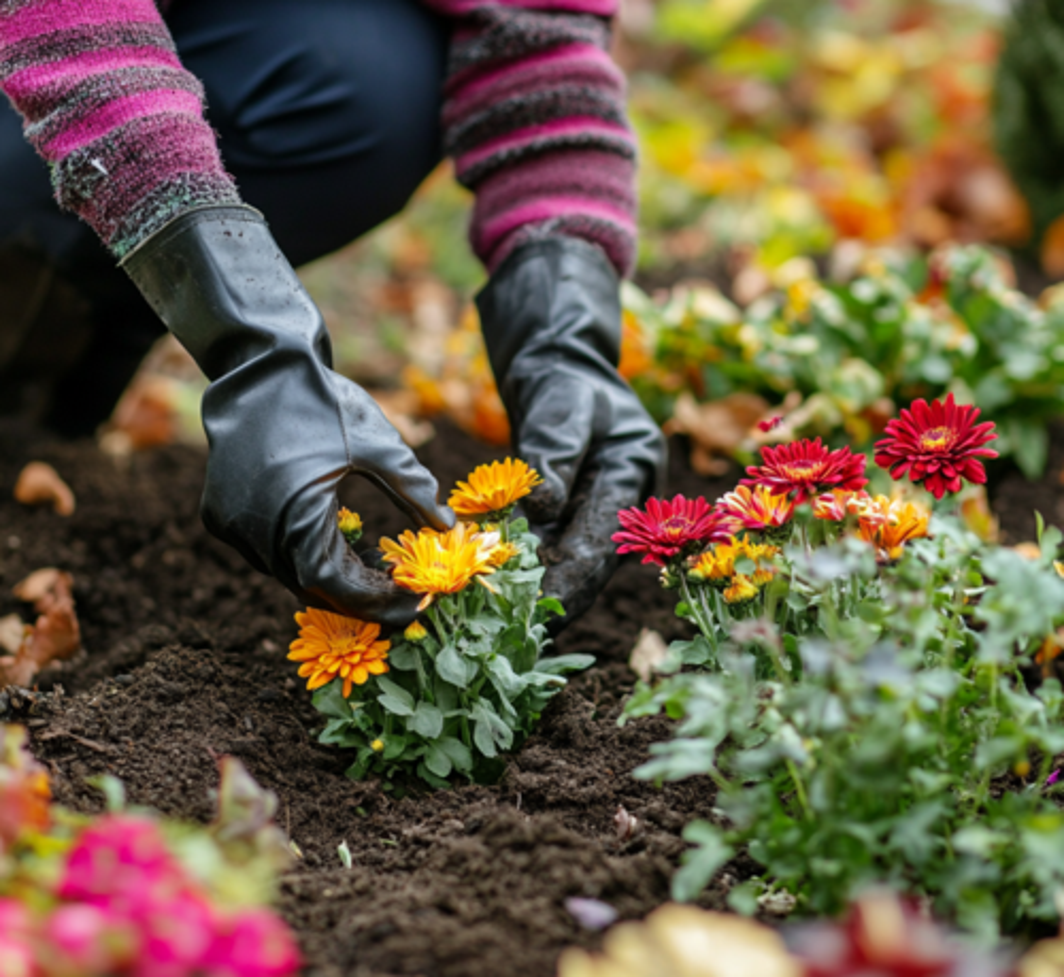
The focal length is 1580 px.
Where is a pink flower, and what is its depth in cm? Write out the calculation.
Pixel: (120, 867)
Edges: (64, 867), (179, 867)
Apparent span = 179 − 64 = 115 px
Physical span ≈ 4.6 cm
Depth = focal length × physical span / apparent span = 1580 × 4.6 / 115 = 63.2 cm
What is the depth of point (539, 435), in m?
1.05
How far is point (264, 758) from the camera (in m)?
0.93
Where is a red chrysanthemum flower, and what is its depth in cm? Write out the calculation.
Pixel: (937, 445)
Edges: (875, 450), (996, 435)
Apparent span = √((996 − 875)² + (450 − 435)²) = 122 px
Physical span ≈ 6.5 cm
Depth = focal length × physical span / apparent span = 1580 × 6.5 / 122 = 84.2 cm
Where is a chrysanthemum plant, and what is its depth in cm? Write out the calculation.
Pixel: (447, 648)
Edges: (367, 775), (533, 473)
Apparent span = √((533 − 367)² + (775 − 473)²) = 345 px
Physical span ≈ 19.4 cm
Depth = focal length × physical span / apparent span = 1580 × 19.4 / 345 = 88.8 cm
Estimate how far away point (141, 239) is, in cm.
92.5
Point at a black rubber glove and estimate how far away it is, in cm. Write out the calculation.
Pixel: (277, 411)
Edges: (188, 216), (375, 620)
Apparent span = √((375 − 188)² + (620 − 216)²) = 445 px
Physical span ≈ 25.7 cm
Depth = focal length × physical span / apparent span = 1580 × 25.7 / 445 = 91.2 cm
